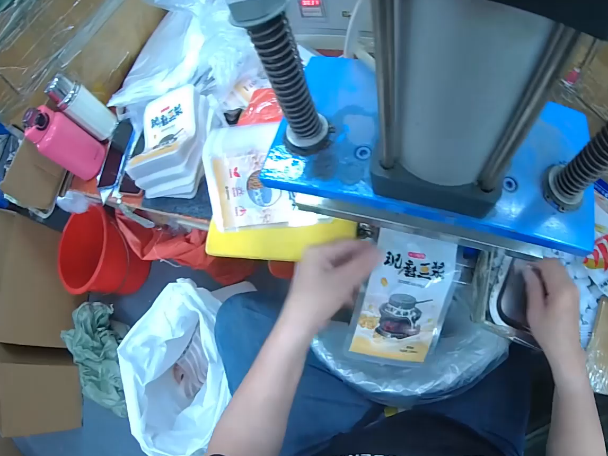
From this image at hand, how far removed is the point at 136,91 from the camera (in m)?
0.572

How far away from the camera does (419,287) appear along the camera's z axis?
0.333 m

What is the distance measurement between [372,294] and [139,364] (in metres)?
0.676

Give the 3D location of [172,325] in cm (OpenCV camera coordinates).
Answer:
(-33.2, 23.0, 73.4)

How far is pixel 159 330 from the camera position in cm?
73.1

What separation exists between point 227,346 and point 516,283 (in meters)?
0.449

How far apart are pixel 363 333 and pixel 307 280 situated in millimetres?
88

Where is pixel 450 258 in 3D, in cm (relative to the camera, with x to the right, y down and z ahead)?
(16.4, 3.4, 34.0)

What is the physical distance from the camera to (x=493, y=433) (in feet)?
1.173

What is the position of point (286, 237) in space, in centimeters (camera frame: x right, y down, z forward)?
(-2.2, 1.2, 41.7)

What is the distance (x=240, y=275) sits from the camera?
1.167m

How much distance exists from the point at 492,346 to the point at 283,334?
12.99 inches

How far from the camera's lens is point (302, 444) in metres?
0.408

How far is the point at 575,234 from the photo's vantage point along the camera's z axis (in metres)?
0.156

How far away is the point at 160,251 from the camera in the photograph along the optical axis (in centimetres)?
77.6

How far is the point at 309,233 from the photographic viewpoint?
41.1cm
